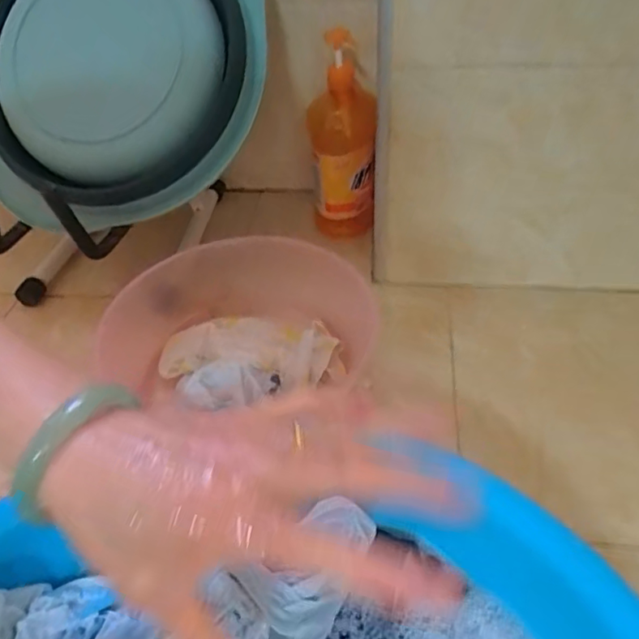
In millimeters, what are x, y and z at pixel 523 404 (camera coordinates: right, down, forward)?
(225, 93, 608)

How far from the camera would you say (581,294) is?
71.7 cm

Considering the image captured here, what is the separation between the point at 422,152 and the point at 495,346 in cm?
24.2

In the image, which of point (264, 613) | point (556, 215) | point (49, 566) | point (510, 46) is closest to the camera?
point (264, 613)

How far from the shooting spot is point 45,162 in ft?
2.197

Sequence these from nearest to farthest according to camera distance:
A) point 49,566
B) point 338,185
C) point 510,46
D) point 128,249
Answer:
point 49,566
point 510,46
point 338,185
point 128,249

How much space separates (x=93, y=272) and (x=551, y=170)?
64.3cm

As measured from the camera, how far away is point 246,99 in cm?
63.8

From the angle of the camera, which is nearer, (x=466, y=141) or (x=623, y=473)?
(x=623, y=473)

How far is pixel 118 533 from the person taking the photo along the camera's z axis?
0.721 feet

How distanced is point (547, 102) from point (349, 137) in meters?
0.300

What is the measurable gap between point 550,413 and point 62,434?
0.511 meters

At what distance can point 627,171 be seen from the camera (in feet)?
2.018

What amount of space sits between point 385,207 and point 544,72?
224 mm

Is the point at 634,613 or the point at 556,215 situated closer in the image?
the point at 634,613

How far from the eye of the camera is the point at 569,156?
2.000ft

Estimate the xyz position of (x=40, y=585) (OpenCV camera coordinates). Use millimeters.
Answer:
(-192, 183, 380)

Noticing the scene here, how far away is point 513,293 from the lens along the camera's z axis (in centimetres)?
72.6

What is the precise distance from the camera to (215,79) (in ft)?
2.109

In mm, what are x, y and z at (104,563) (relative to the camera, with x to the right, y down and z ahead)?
(-86, 98, 220)

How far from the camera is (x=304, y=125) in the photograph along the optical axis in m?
0.780

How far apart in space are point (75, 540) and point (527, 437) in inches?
18.84

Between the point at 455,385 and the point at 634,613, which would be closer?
the point at 634,613
